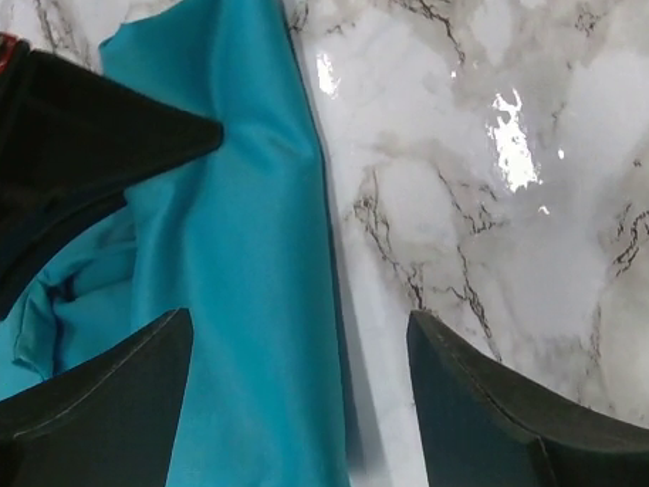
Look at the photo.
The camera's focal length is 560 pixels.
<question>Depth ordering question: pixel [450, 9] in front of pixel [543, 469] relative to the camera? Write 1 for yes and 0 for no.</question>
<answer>0</answer>
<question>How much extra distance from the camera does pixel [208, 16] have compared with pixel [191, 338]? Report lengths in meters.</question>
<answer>Approximately 0.092m.</answer>
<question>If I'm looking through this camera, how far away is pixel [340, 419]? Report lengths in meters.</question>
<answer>Approximately 0.213m.</answer>
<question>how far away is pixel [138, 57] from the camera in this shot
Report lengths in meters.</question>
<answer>Approximately 0.239m.</answer>
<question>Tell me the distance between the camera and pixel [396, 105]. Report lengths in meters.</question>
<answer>Approximately 0.218m.</answer>
